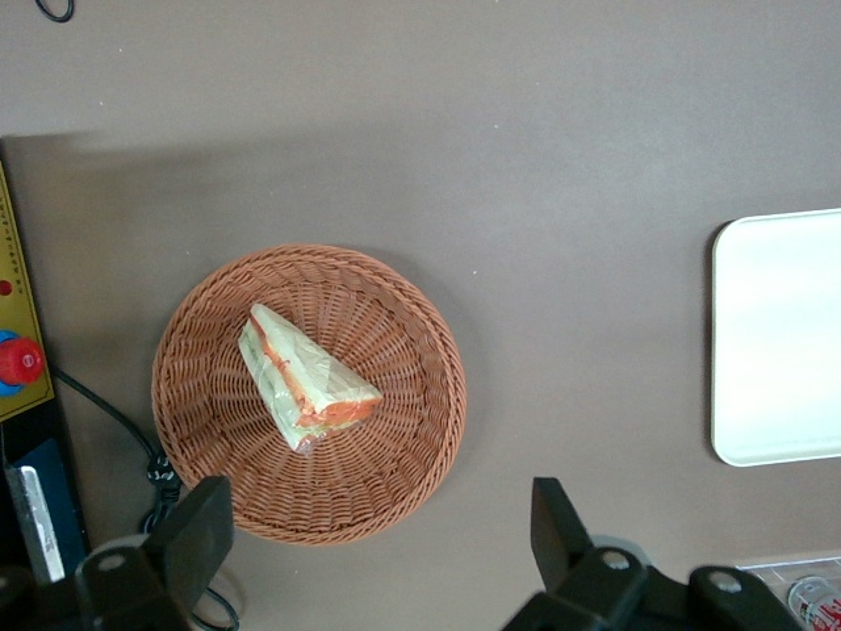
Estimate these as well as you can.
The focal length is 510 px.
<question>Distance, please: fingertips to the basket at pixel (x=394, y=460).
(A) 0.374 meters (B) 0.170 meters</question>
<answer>A</answer>
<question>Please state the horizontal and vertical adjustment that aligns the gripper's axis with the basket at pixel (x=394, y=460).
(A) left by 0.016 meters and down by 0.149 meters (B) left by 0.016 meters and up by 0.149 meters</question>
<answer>A</answer>
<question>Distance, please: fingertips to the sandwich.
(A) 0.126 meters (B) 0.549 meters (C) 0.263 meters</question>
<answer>C</answer>
